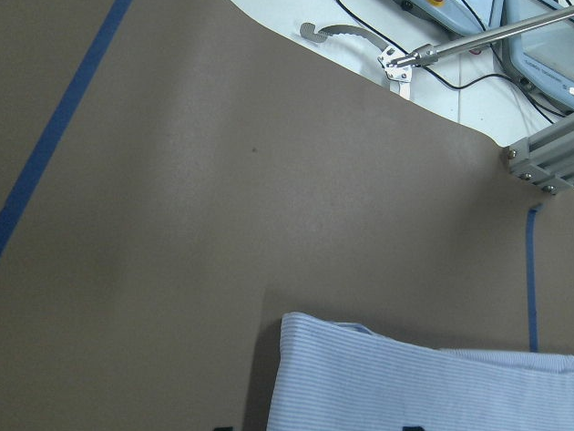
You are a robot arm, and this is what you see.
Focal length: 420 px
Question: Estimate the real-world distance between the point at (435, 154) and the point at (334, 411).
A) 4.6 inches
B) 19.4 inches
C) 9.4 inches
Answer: C

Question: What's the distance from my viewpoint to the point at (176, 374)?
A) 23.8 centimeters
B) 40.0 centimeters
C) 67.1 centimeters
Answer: A

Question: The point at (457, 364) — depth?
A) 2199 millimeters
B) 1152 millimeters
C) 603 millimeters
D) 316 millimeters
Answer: D

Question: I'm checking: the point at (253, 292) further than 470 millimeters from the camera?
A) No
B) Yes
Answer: A

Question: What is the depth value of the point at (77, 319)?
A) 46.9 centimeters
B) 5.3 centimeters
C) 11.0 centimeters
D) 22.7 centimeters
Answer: D

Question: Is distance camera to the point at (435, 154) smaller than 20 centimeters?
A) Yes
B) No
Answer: B

